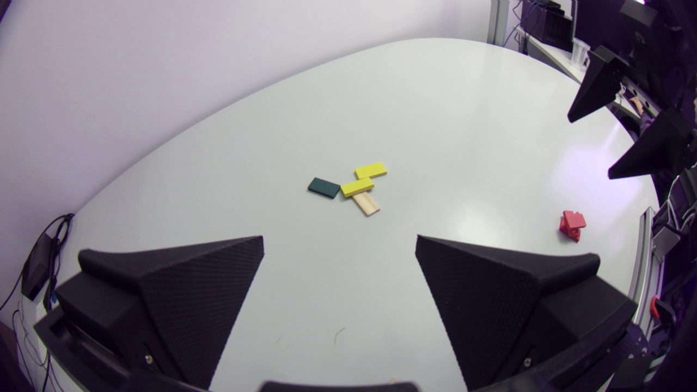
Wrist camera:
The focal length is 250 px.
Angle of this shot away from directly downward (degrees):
37
